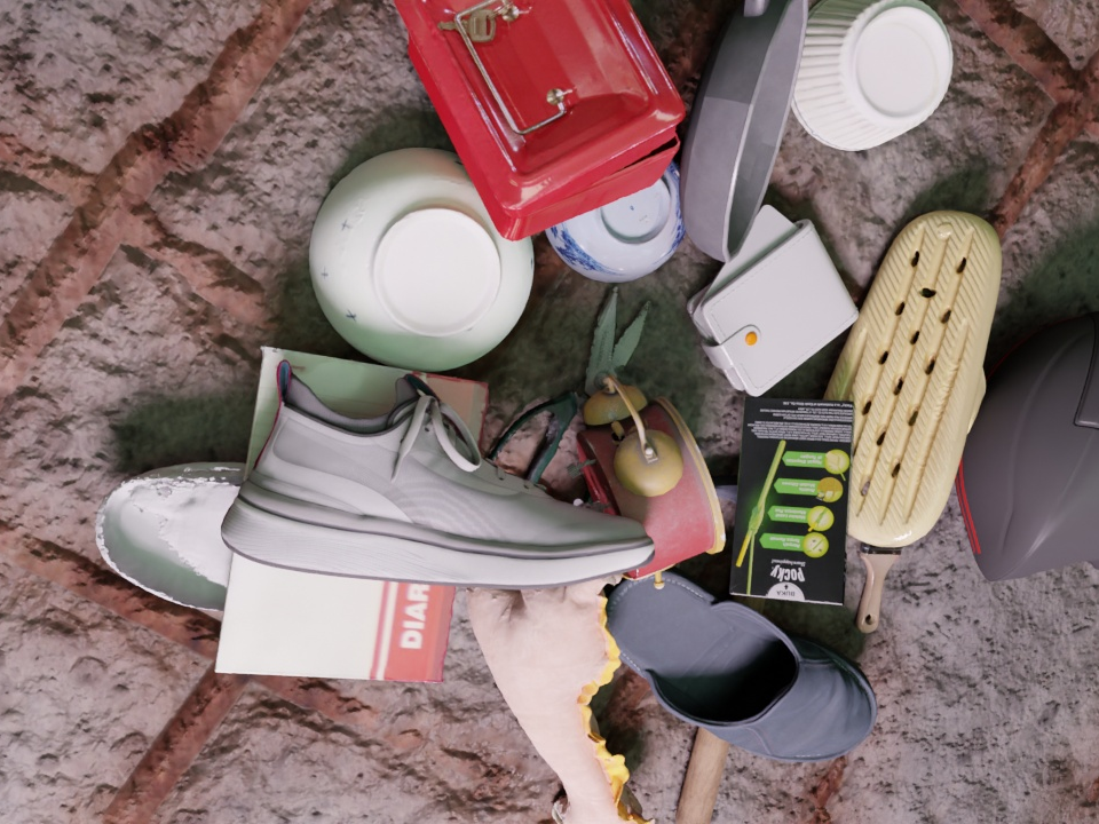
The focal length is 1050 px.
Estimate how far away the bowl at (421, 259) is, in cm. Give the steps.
Edges: (309, 259), (533, 259)
Real size parallel to the image plane ≈ 14.8 cm
Size in pixels = 533 - 309 = 224 px
Depth = focal length · real size / size in pixels = 1050 · 14.8 / 224 = 69.4 cm
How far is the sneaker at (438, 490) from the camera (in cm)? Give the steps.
Edges: (232, 501), (654, 547)
Real size parallel to the image plane ≈ 26.4 cm
Size in pixels = √((654 - 232)² + (547 - 501)²) = 424 px
Depth = focal length · real size / size in pixels = 1050 · 26.4 / 424 = 65.4 cm
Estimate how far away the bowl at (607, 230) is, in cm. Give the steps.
Edges: (548, 242), (679, 172)
Real size parallel to the image plane ≈ 10.3 cm
Size in pixels = √((679 - 548)² + (242 - 172)²) = 149 px
Depth = focal length · real size / size in pixels = 1050 · 10.3 / 149 = 72.6 cm
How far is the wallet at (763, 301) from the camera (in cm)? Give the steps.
Edges: (703, 349), (828, 252)
Real size parallel to the image plane ≈ 11.8 cm
Size in pixels = √((828 - 703)² + (349 - 252)²) = 158 px
Depth = focal length · real size / size in pixels = 1050 · 11.8 / 158 = 78.4 cm
